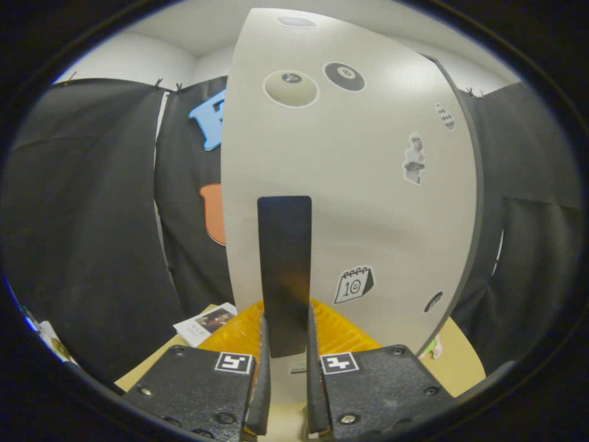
Query: Tell me the distance from the camera to the spot at [170, 108]. Answer in inches. Just the number.
Result: 24.4
Query: Where in the image can you see the printed leaflet? Not visible? Then just say missing.
Result: [205, 323]
Query: Need depth of the spot at [190, 237] from the camera. Answer in inches. Just the number.
Result: 27.4
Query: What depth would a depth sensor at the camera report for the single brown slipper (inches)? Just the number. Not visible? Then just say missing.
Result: missing
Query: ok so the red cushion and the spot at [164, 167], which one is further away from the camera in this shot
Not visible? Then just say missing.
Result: missing
